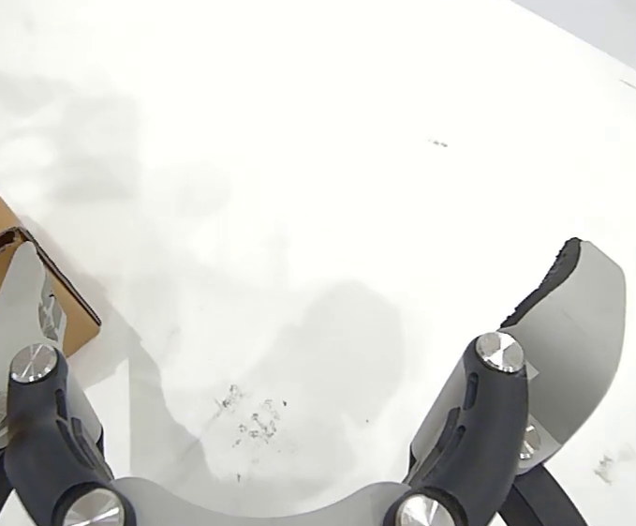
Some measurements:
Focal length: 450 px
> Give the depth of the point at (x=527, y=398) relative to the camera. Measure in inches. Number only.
2.9
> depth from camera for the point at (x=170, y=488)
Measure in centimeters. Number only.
16.2
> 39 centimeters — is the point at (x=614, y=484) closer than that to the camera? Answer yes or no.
Yes.
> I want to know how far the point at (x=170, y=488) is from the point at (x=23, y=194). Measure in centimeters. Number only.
14.8
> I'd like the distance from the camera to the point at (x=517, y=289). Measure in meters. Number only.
0.212
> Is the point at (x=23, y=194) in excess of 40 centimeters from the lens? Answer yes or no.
No.
